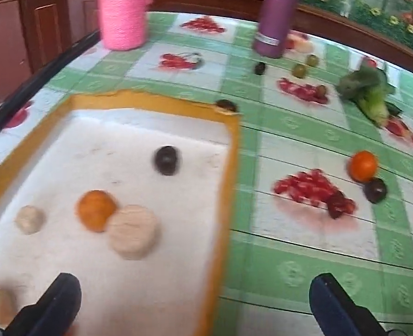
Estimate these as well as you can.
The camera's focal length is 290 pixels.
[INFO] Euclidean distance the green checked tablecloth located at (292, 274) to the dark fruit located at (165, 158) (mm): 144
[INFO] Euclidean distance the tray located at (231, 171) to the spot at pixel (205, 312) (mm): 111
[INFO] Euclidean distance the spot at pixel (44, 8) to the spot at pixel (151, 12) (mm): 917
